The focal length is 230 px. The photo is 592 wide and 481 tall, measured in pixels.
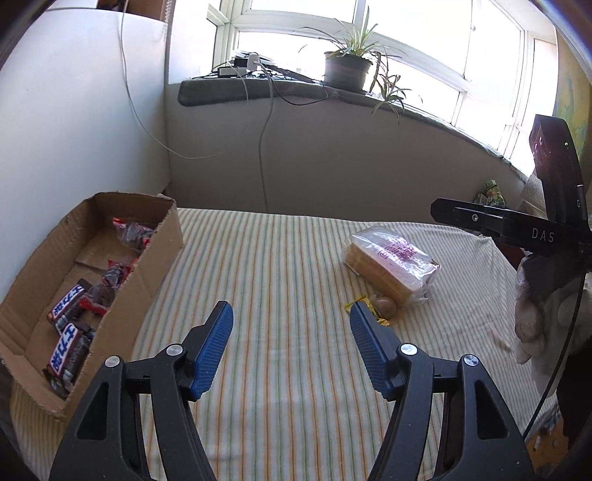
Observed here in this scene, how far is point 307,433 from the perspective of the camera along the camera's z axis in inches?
5.28

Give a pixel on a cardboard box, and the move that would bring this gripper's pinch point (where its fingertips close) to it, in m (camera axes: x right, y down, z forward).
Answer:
(122,296), offset (-0.135, 0.005, 0.011)

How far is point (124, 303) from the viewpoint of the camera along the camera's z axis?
0.15 m

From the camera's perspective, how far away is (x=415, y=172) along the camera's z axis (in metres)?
0.66

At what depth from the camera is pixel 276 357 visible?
0.18 metres

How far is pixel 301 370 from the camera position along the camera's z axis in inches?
7.05

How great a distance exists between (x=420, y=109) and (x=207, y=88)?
1387 millimetres

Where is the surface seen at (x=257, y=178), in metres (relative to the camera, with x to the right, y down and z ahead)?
(-0.102, -0.200, 0.652)

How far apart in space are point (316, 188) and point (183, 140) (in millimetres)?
429

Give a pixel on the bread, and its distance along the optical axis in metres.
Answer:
(392,266), 0.227 metres

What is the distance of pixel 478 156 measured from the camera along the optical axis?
60.6 cm

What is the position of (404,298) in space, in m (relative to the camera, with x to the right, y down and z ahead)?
(0.120, 0.056, 0.216)

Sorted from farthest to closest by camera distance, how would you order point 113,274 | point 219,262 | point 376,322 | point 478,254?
point 478,254 → point 219,262 → point 113,274 → point 376,322

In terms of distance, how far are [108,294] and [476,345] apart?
417mm

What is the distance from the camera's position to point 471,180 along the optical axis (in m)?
0.68

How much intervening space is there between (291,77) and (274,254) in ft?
2.82

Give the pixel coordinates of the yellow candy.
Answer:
(370, 307)

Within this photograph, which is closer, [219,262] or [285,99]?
[219,262]

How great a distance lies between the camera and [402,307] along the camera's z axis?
9.04 inches

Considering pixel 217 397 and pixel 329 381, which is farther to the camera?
pixel 329 381
